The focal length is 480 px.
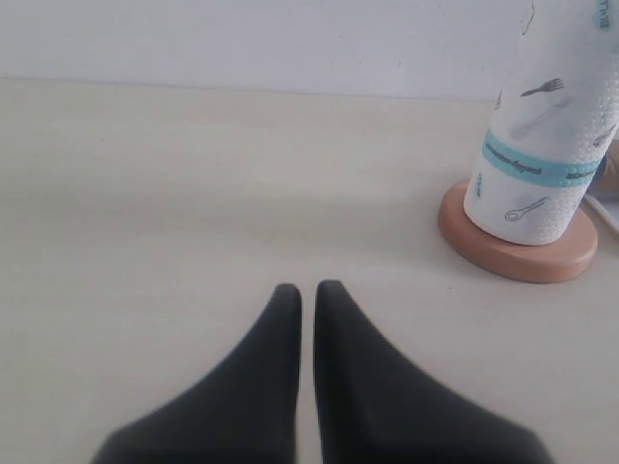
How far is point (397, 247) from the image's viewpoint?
0.415 metres

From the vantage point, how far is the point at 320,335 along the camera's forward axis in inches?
4.10

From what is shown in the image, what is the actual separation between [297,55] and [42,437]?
0.523 metres

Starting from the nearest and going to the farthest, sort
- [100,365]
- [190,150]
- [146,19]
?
[100,365]
[190,150]
[146,19]

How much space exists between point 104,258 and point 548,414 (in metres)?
0.329

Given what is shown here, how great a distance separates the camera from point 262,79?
66.1 centimetres

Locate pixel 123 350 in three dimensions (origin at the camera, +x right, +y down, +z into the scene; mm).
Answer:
(-120, 76, 319)

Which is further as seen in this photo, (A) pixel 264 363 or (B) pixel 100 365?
(B) pixel 100 365

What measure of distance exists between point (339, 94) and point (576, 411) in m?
0.494

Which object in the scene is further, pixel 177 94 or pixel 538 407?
pixel 177 94

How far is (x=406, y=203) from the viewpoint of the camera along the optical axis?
1.540 ft

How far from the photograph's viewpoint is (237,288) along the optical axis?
1.204 ft

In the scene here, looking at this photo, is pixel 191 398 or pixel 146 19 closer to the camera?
pixel 191 398

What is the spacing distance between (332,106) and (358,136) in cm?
8.8

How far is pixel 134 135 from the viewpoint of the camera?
0.550 meters

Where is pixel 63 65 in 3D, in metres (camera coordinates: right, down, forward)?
(-0.333, -0.226, 0.653)

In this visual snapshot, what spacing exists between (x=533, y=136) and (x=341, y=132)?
0.915 feet

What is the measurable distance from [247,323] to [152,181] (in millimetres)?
210

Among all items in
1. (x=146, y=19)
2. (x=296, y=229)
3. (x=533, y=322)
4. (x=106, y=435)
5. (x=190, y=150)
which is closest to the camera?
(x=106, y=435)

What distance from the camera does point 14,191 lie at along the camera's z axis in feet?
1.484

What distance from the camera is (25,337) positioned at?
0.323 m

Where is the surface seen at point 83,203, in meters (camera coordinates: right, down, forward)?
(-0.206, -0.026, 0.442)

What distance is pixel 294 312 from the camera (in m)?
0.102
